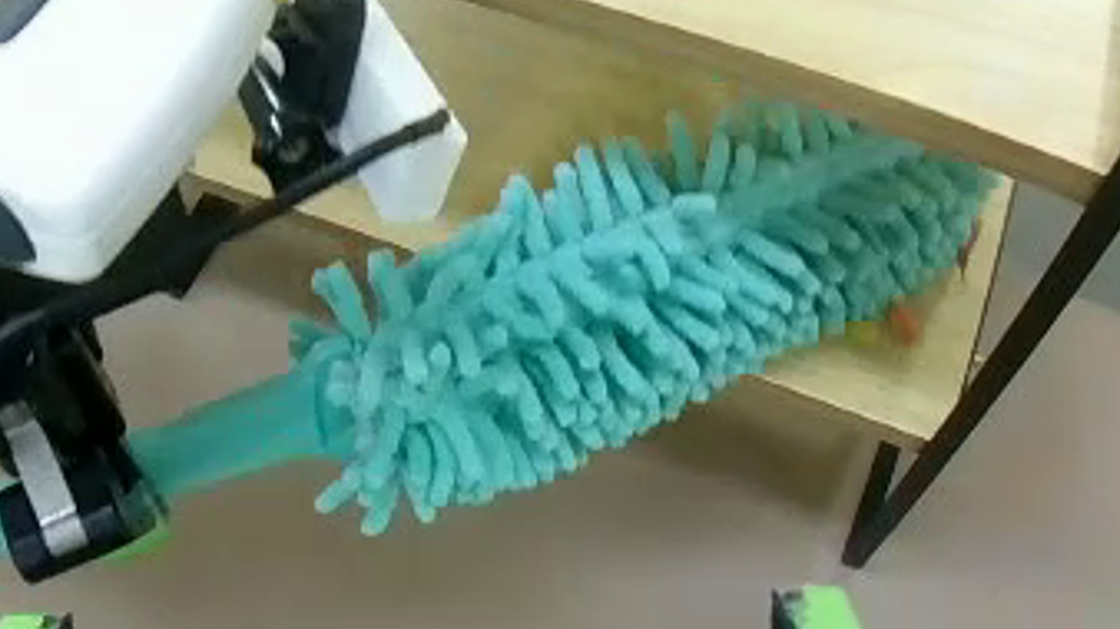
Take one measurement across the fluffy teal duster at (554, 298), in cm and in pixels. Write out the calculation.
Real span ≈ 8.8 cm
Edge pixels: (504, 192), (622, 440)
Span in the image = sqrt((622 - 504)^2 + (440 - 192)^2) = 275 px
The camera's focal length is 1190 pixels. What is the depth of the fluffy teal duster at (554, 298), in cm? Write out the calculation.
Distance = focal length * real span / span in the image = 1190 * 8.8 / 275 = 38.1 cm
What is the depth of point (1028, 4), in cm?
28.6
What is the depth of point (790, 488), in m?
0.574
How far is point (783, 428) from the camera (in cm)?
58.9
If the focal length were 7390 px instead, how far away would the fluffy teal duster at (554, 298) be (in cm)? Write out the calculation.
Distance = focal length * real span / span in the image = 7390 * 8.8 / 275 = 236.5 cm
